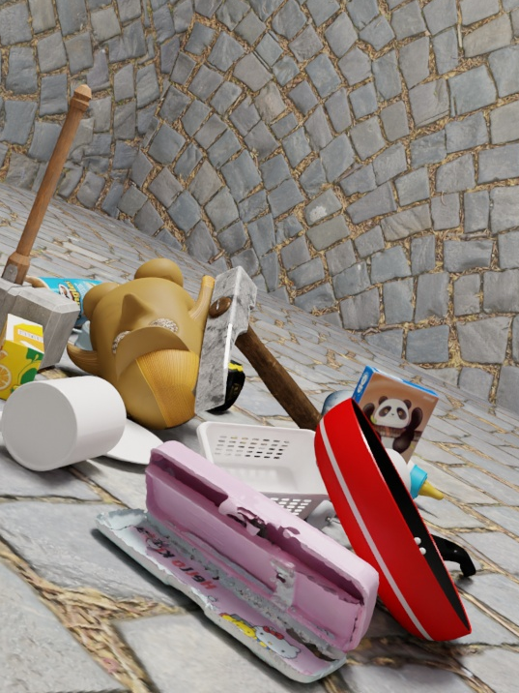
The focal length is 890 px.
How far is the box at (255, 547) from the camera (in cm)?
63.5
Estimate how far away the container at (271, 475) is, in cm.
82.3
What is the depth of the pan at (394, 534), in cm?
79.8
